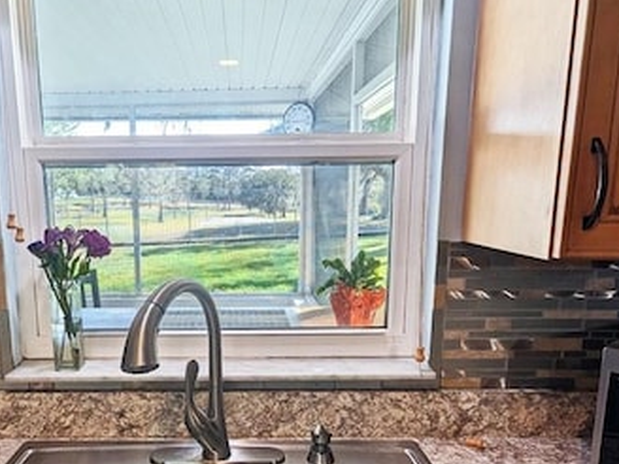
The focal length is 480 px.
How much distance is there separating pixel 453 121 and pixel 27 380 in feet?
3.69

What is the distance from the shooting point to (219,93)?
120 centimetres

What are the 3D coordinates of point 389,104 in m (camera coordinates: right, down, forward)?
(0.18, -0.31, 1.26)

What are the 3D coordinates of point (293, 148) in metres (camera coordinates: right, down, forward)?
(-0.05, -0.20, 1.19)

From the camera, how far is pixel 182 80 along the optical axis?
1179 millimetres

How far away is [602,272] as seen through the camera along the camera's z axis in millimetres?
1173

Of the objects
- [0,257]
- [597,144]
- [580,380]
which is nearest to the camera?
[597,144]

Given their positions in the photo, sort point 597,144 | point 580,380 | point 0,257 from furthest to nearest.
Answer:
point 580,380 > point 0,257 > point 597,144

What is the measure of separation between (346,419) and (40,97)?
1.07 m

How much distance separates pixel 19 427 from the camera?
98cm

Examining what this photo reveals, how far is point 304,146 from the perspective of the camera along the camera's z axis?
1196 millimetres

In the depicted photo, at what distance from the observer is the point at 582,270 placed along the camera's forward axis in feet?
3.83

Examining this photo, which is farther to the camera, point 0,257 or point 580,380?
point 580,380

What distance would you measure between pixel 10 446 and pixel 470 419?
1.05 metres

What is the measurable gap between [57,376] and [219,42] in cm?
90

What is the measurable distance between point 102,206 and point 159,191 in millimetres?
152

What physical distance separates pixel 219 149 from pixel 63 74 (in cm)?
44

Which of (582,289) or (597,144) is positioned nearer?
(597,144)

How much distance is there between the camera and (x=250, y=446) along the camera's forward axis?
1.03m

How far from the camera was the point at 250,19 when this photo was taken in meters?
1.19

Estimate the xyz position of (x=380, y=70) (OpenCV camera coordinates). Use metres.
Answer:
(0.16, -0.39, 1.27)

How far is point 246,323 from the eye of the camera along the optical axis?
4.06 feet

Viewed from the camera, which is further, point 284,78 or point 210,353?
point 284,78
